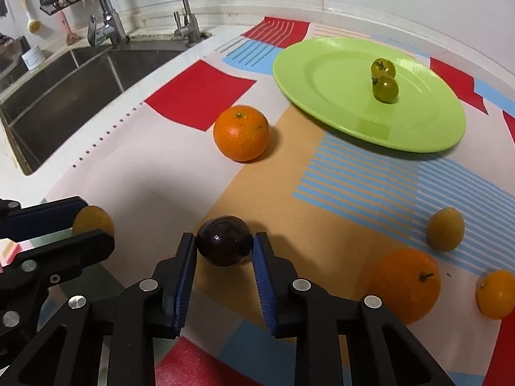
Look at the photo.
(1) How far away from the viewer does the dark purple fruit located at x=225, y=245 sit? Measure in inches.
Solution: 4.4 in
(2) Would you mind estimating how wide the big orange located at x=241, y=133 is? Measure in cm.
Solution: 4.1 cm
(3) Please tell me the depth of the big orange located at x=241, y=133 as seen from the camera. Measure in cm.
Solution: 15.6 cm
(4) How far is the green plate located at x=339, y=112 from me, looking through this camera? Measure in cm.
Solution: 17.8 cm
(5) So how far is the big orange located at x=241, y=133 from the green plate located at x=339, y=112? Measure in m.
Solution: 0.088 m
